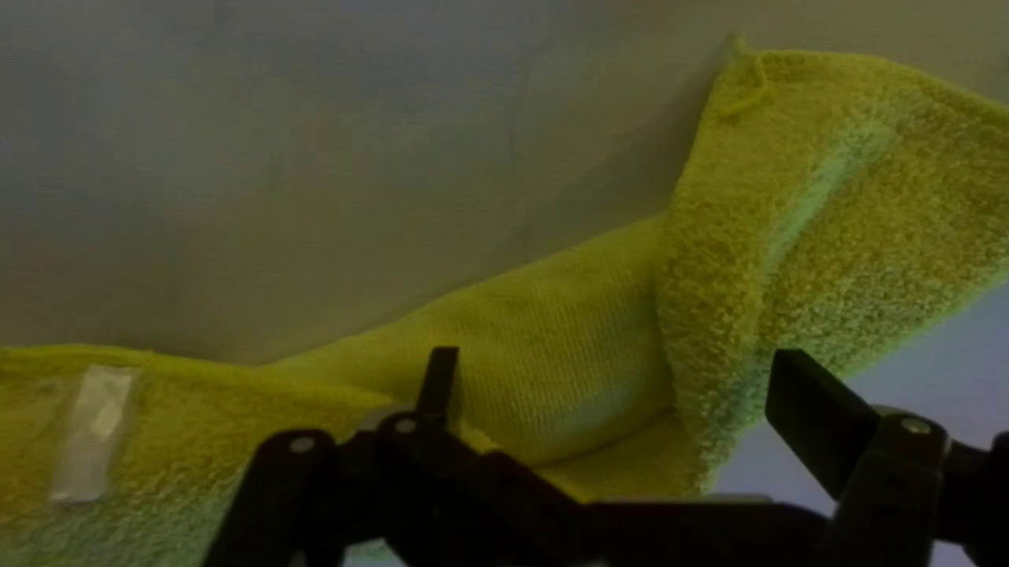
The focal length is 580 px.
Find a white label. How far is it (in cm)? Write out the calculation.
Position in the image: (94, 433)
Edge pixels: (68, 428), (117, 442)
Apparent size = √((117 - 68)² + (442 - 428)²) = 51 px
Physical size ≈ 1.4 cm
Depth = focal length · physical size / apparent size = 580 · 1.4 / 51 = 15.9 cm
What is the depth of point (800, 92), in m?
0.157
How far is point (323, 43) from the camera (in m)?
0.157
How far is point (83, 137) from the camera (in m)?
0.158
